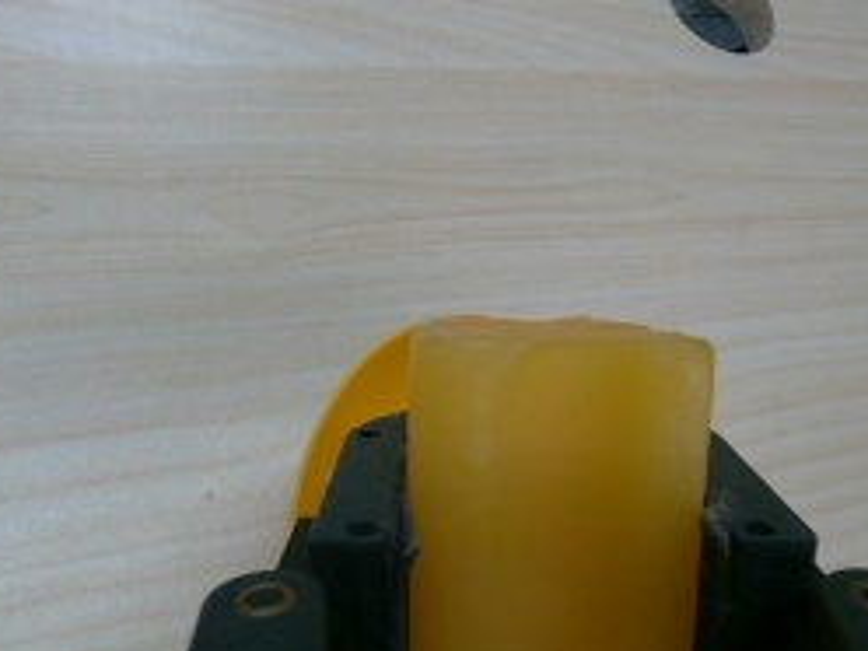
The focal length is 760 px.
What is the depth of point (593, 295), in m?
0.236
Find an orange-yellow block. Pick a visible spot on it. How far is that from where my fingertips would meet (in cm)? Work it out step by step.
Where the fingertips would meet: pixel (530, 470), depth ≈ 11.4 cm
Orange-yellow block: pixel (561, 407), depth ≈ 7.4 cm
Forward = object depth − fingertip depth = 7.4 − 11.4 = -4.0 cm
Right of the fingertips ≈ 0.0 cm
Down from the fingertips ≈ -0.9 cm
Total distance = √(forward² + right² + down²) = √((-4.0)² + 0.0² + (-0.9)²) = 4.1 cm
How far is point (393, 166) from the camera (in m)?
0.228
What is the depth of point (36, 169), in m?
0.196
